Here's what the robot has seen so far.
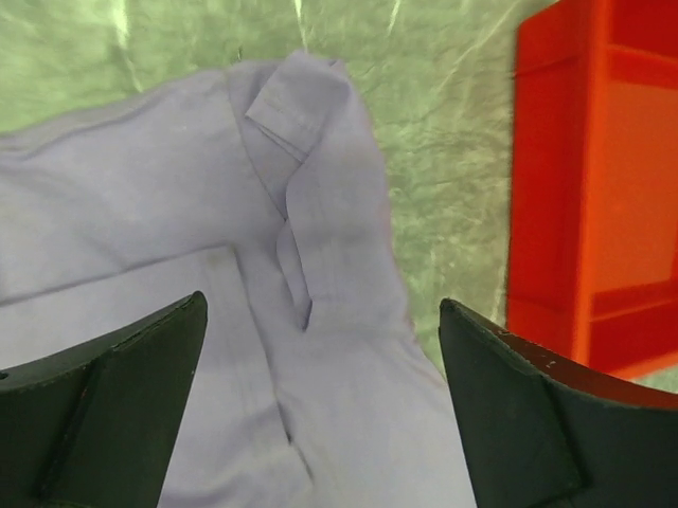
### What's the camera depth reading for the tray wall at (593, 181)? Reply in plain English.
I'd say 26.3 cm.

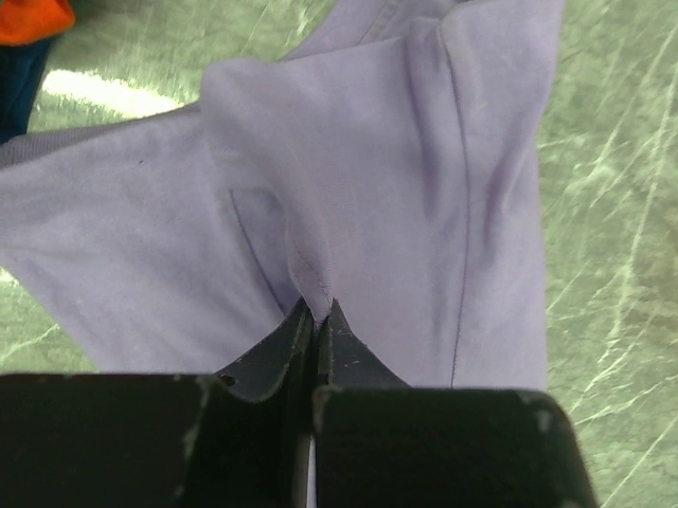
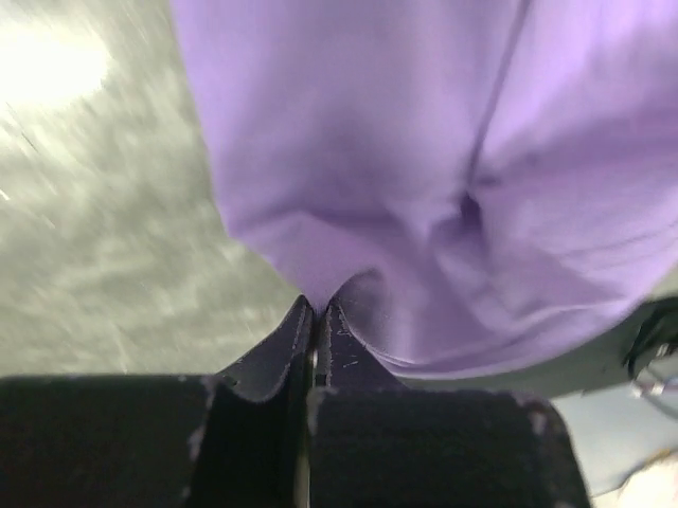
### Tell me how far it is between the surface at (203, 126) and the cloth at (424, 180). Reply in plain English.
Just about 8.7 cm.

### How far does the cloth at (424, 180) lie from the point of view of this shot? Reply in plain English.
Close to 16.9 cm.

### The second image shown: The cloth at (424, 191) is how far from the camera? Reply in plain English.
It's roughly 21.2 cm from the lens.

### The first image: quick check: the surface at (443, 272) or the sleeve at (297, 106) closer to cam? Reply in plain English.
That's the sleeve at (297, 106).

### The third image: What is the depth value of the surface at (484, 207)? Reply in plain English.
Approximately 17.8 cm.

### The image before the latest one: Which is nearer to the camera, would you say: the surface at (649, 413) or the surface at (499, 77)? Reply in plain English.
The surface at (499, 77) is closer to the camera.

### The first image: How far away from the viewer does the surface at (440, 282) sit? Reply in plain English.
Looks like 31.9 cm.

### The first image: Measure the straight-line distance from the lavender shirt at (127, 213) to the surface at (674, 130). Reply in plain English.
~51.5 cm

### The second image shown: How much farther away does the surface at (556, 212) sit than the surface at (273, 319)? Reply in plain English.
3.9 cm farther.

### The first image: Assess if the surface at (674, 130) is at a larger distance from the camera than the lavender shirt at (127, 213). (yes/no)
Yes.

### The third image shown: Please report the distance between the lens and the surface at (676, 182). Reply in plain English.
Estimated at 19.0 cm.

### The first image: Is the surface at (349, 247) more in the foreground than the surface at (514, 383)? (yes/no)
No.

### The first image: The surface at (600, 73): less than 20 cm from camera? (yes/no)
No.

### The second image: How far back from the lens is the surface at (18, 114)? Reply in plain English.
I'd estimate 16.0 cm.

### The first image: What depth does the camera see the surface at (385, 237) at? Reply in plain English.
The depth is 29.2 cm.

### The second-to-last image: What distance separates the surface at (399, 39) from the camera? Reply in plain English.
Maybe 19.0 cm.

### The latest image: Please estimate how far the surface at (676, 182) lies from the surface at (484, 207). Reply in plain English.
Straight line: 9.5 cm.

